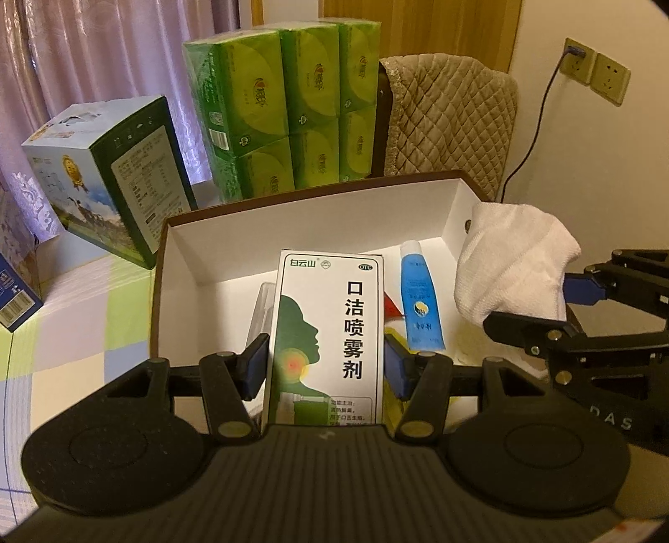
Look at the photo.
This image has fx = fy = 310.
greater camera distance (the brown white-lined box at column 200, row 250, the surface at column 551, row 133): surface at column 551, row 133
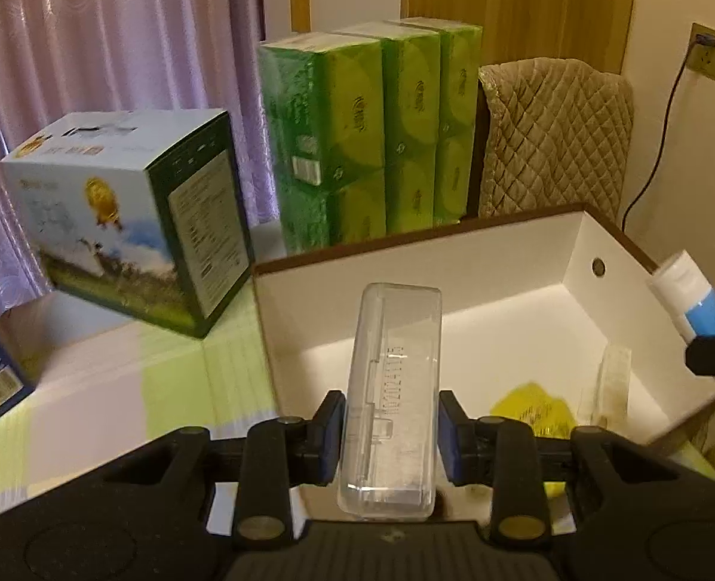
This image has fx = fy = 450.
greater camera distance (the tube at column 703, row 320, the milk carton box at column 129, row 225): milk carton box
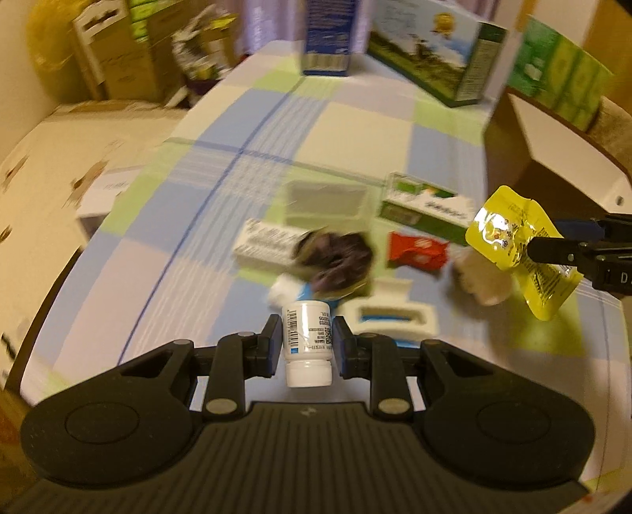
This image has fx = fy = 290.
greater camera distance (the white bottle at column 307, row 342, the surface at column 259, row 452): white bottle at column 307, row 342
